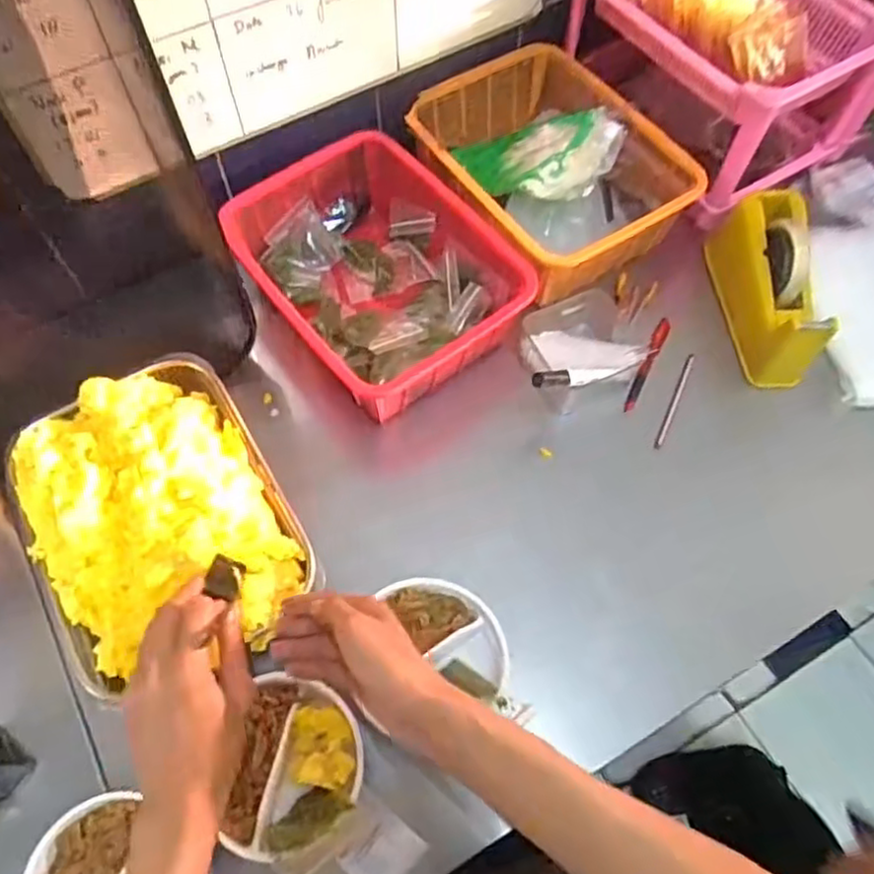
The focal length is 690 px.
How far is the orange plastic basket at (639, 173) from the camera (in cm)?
79.8
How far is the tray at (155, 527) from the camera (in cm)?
61.0
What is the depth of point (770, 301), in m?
0.71
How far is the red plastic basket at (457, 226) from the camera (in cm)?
76.0
